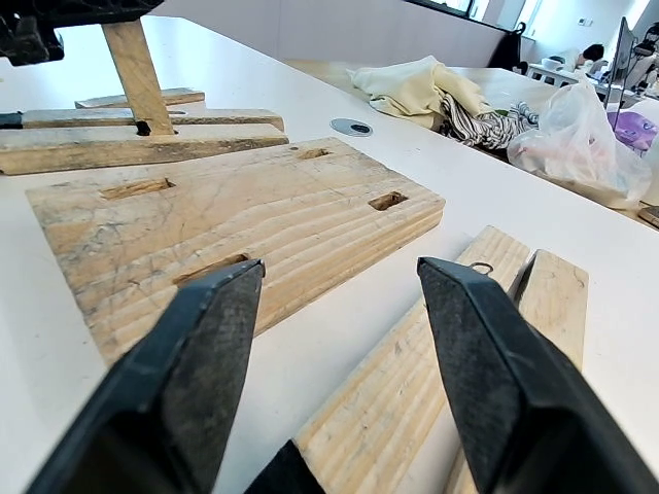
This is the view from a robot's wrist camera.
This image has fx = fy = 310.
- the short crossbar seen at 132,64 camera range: 22.6 centimetres
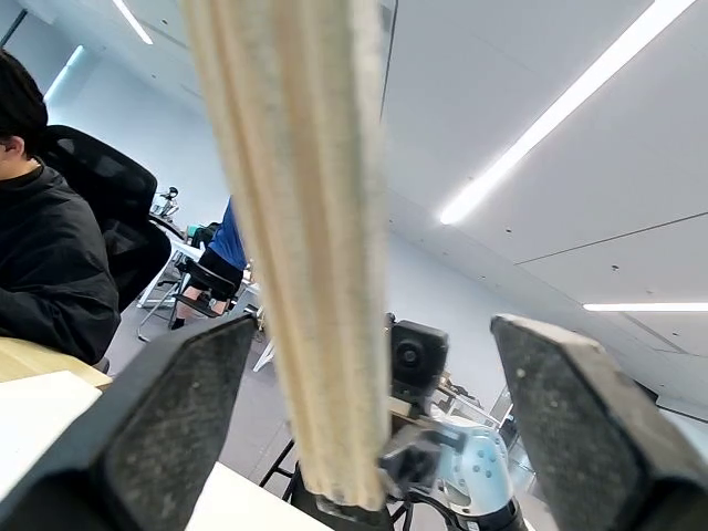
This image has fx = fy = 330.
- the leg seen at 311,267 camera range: 9.1 centimetres
